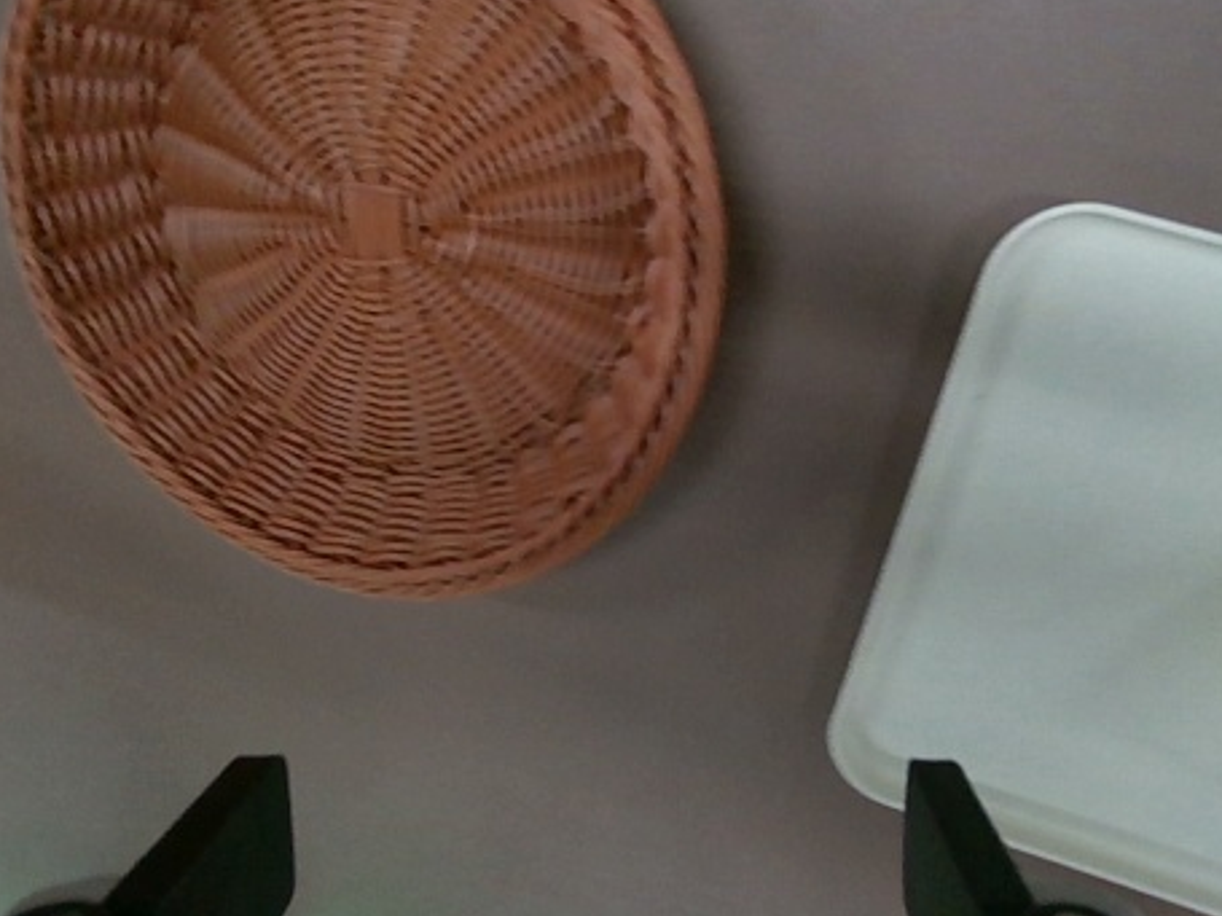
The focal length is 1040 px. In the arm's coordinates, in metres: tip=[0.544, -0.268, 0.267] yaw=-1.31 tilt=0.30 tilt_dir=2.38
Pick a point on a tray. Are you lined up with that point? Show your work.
Tray: pixel (1107, 506)
Going straight down, the gripper lands at: (818, 363)
Offset right in the image ≈ 0.112 m
Offset up in the image ≈ -0.050 m
Image right, in the arm's axes = (cos(yaw), sin(yaw)) = (cos(-1.31), sin(-1.31)) = (0.258, -0.966)
Image up, in the arm's axes = (-sin(yaw), cos(yaw)) = (0.966, 0.258)
Move = offset right × image right + offset up × image up = 0.112 × (0.258, -0.966) + (-0.050) × (0.966, 0.258) = (-0.019, -0.121) m
New position = tip + move = (0.544, -0.268) + (-0.019, -0.121) = (0.525, -0.389) m
Length of the move = √((-0.019)² + (-0.121)²) = 0.122 m
Lined up (within 0.02 m)? 0.122 ≥ 0.02, so no
